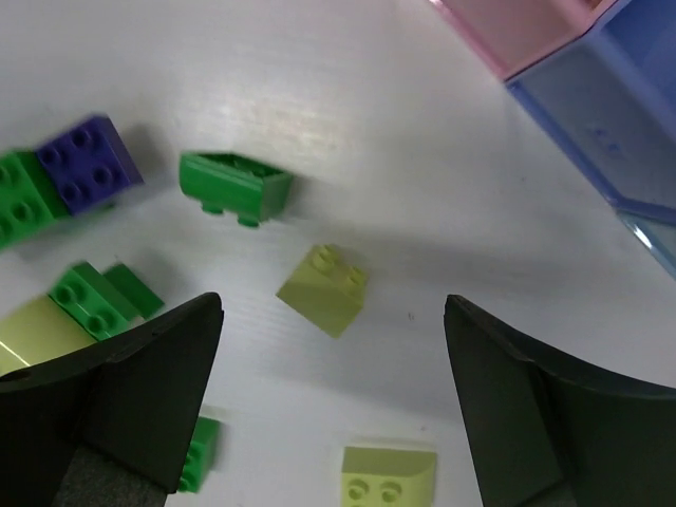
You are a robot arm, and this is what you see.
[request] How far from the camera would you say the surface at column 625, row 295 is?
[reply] Around 188mm.
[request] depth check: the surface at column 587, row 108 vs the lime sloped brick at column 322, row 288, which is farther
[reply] It would be the lime sloped brick at column 322, row 288.
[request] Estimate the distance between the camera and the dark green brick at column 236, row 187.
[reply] I'd say 146mm.
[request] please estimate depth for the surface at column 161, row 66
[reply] I'd estimate 183mm.
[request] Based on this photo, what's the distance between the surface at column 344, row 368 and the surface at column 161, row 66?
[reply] They're about 165mm apart.
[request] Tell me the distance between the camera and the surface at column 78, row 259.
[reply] Looks like 208mm.
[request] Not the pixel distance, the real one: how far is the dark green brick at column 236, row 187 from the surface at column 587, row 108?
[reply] 119mm or so.
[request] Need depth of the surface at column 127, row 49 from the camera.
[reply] The depth is 182mm.
